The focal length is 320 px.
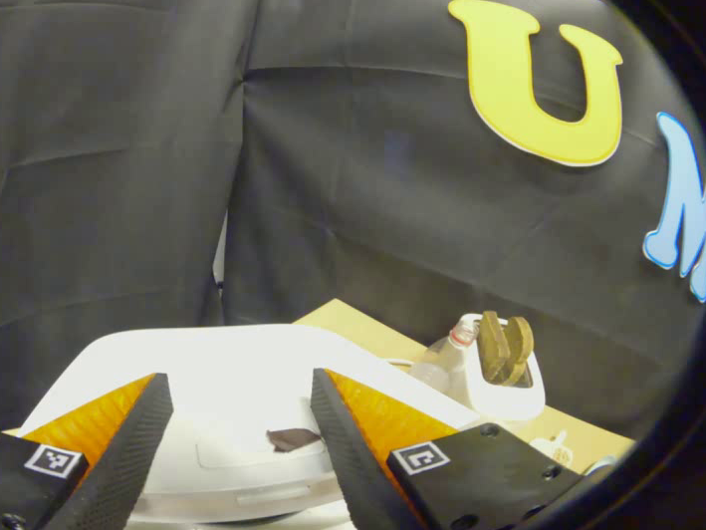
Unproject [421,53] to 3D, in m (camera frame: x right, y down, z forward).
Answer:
(0.168, -0.412, 0.450)

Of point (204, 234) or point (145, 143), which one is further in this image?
point (204, 234)

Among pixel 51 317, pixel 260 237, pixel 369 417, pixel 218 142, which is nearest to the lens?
pixel 369 417

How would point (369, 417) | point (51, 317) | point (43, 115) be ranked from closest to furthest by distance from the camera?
point (369, 417), point (43, 115), point (51, 317)

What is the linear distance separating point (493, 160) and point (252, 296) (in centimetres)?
70.4

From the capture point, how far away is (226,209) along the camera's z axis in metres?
0.711

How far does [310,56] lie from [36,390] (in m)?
1.044

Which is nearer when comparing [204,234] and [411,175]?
[411,175]

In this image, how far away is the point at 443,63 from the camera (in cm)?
44.2

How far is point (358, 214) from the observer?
62.6 centimetres

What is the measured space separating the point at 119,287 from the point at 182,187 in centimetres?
28.1

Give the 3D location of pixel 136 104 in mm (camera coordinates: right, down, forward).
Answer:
(-370, -343, 411)

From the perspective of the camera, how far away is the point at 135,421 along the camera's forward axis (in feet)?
0.265

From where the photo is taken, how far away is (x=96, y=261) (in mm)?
457

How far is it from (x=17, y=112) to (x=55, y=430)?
1.845ft

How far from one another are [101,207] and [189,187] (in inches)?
8.10

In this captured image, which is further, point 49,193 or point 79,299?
point 79,299

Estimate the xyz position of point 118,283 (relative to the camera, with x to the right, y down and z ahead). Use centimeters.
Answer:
(-46.8, 5.2, 51.8)

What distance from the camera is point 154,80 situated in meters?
0.422

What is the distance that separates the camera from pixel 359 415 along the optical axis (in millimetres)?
112

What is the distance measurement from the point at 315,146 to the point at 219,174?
23.6cm

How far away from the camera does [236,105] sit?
24.24 inches

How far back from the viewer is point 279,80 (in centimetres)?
58.1
